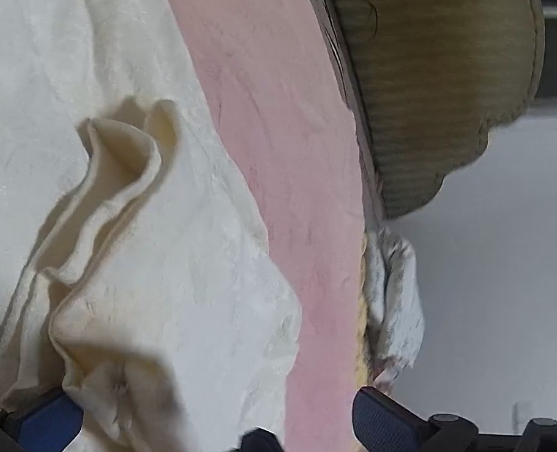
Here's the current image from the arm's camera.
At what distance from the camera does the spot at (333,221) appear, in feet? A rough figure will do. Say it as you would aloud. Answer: Two feet
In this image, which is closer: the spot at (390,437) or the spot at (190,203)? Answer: The spot at (390,437)
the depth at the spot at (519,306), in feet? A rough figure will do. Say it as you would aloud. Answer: Seven feet
